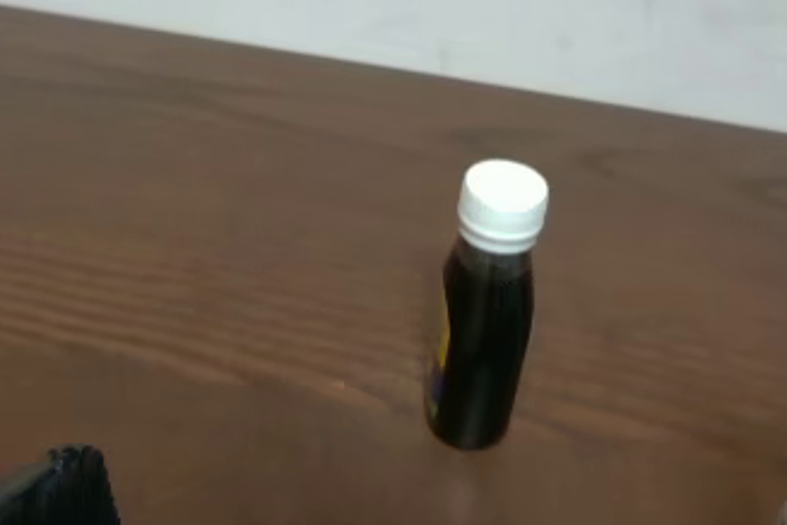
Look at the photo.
The dark bottle measures 31 millimetres across.
To grasp the white cap, the gripper must open about 28 millimetres.
In camera coordinates, the dark bottle has a depth of 270 millimetres.
In camera coordinates, the white cap has a depth of 263 millimetres.
